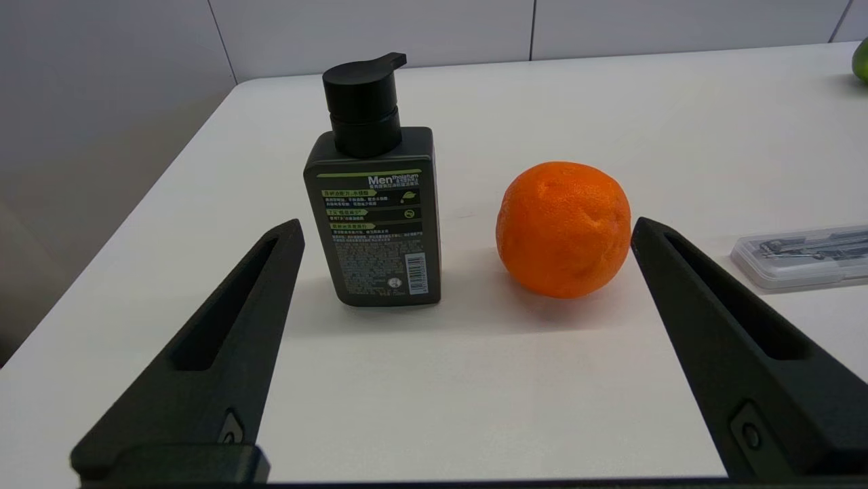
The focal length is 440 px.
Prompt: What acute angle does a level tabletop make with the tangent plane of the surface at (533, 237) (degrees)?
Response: Roughly 66°

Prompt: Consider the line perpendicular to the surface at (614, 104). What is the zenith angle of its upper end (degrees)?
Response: Roughly 0°

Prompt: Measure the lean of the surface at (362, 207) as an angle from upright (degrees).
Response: Roughly 1°

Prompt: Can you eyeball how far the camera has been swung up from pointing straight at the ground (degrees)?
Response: Roughly 49°

